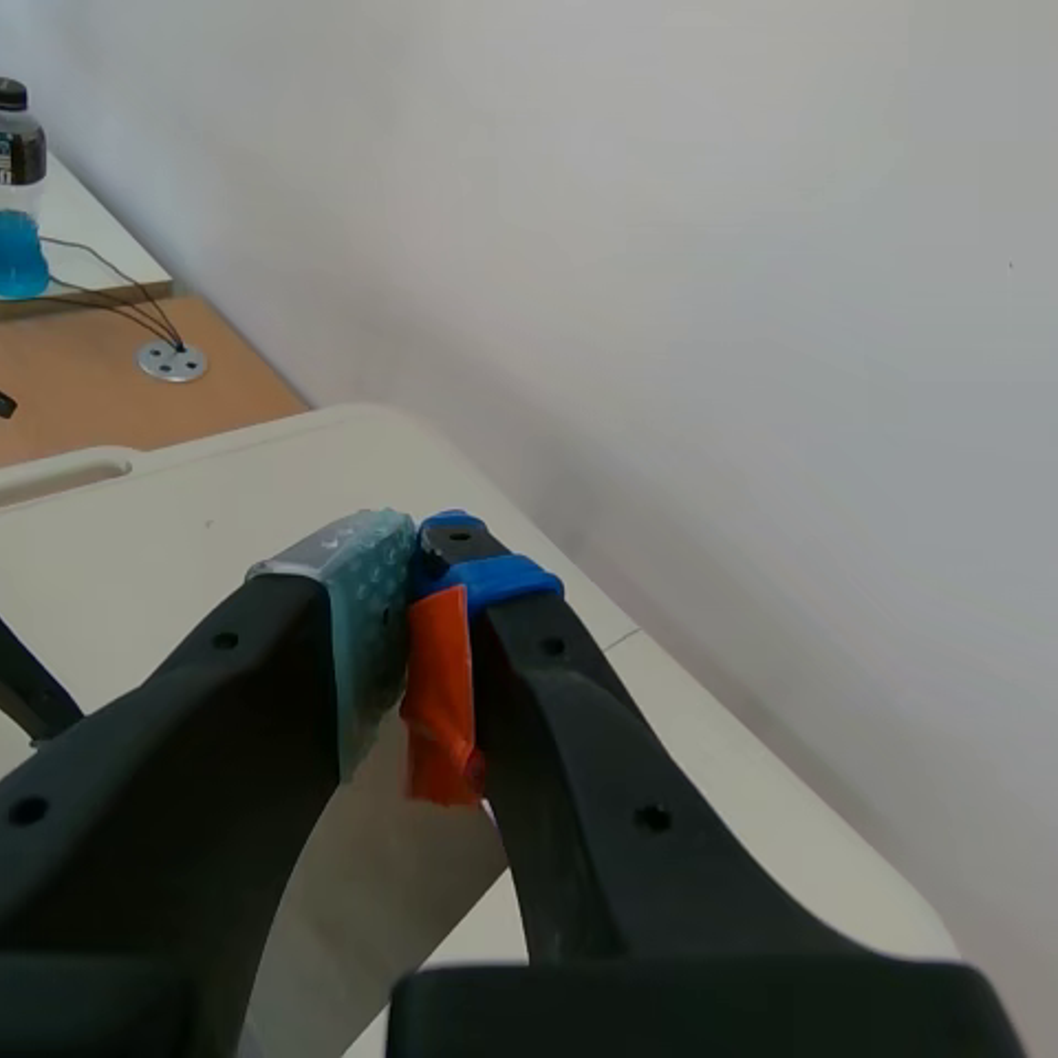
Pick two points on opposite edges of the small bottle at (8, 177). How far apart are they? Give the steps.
Physical span ≈ 22.3 cm
Opposite edges: (5, 77), (12, 295)
Span in pixels = √((12 − 5)² + (295 − 77)²) = 218 px
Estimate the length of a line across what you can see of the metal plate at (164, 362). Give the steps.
Physical span ≈ 7.0 cm
Opposite edges: (137, 360), (203, 360)
Span in pixels = 203 − 137 = 66 px
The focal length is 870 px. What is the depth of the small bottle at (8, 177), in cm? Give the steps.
Distance = focal length × physical span ÷ span in pixels = 870 × 22.3 ÷ 218 = 89.0 cm
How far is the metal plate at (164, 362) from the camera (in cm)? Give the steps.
Distance = focal length × physical span ÷ span in pixels = 870 × 7.0 ÷ 66 = 92.3 cm
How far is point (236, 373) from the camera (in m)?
0.987
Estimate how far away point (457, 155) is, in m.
0.724
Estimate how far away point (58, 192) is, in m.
1.118
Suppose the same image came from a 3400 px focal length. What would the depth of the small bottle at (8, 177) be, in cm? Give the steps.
Distance = focal length × physical span ÷ span in pixels = 3400 × 22.3 ÷ 218 = 347.8 cm
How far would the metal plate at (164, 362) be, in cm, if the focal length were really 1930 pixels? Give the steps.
Distance = focal length × physical span ÷ span in pixels = 1930 × 7.0 ÷ 66 = 204.7 cm
